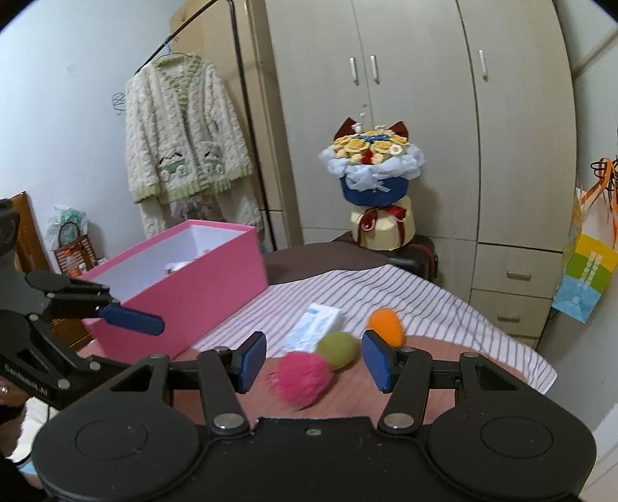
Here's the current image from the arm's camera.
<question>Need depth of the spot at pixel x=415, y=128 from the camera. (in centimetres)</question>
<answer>~79.7 centimetres</answer>
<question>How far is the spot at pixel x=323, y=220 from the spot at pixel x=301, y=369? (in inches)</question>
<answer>~36.3 inches</answer>
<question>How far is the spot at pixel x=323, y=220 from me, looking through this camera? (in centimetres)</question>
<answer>~114.0 centimetres</answer>
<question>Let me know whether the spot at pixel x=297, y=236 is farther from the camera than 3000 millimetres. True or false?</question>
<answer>false</answer>
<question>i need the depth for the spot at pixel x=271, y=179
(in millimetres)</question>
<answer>~1300 millimetres</answer>
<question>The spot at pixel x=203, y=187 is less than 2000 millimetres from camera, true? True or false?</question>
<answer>true</answer>
